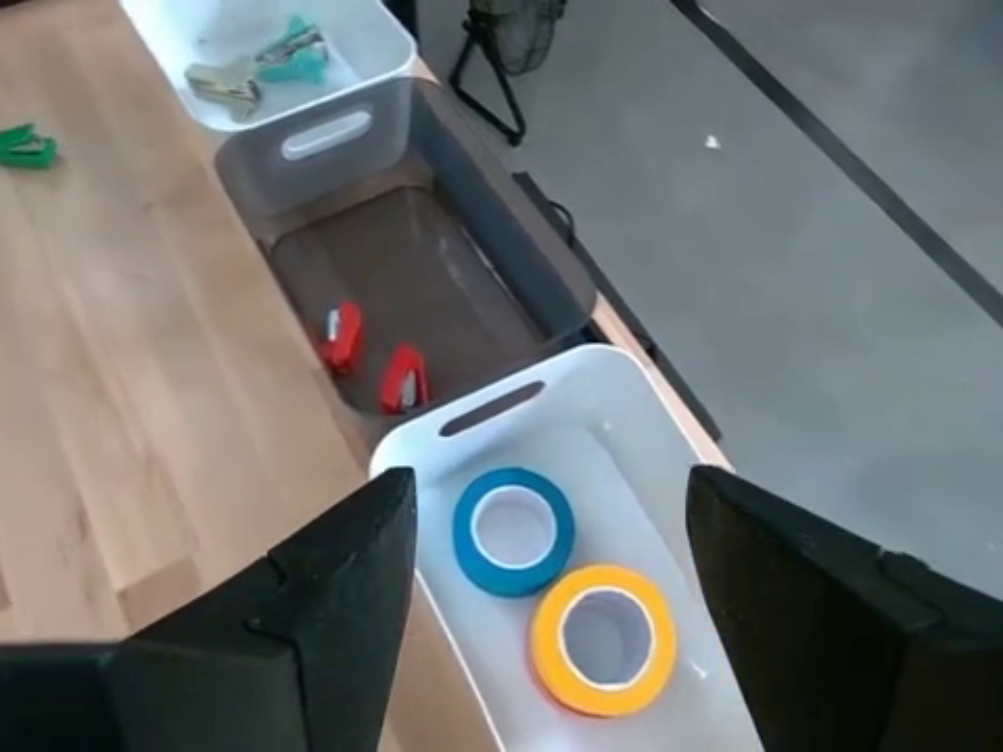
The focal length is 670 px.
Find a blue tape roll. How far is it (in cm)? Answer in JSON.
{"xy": [515, 529], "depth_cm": 34.4}
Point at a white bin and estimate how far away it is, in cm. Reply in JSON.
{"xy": [579, 427], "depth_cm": 38.0}
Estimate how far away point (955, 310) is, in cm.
156.5
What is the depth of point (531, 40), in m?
1.670
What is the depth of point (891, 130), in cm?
182.7
